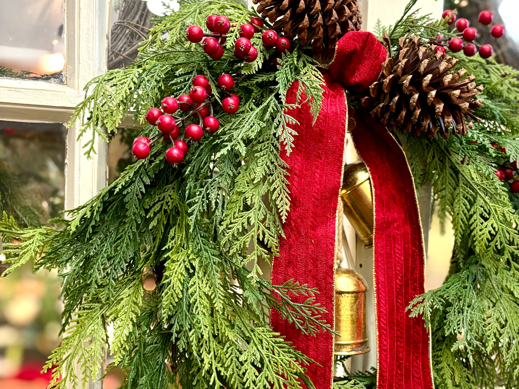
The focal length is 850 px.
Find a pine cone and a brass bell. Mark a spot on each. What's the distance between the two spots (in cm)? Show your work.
Pine cone: pixel (423, 91), depth ≈ 75.2 cm
Brass bell: pixel (350, 313), depth ≈ 80.8 cm
Offset across the image ≈ 20.9 cm
Depth offset = 80.8 − 75.2 = 5.6 cm
Total distance = √(offset across the image² + depth offset²) = √(20.9² + 5.6²) = 21.6 cm
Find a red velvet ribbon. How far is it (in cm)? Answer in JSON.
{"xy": [388, 294], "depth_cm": 79.7}
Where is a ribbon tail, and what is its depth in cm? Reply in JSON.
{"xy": [310, 273], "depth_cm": 75.4}
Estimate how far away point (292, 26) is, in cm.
74.3
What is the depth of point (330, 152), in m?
0.754
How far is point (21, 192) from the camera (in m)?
0.861
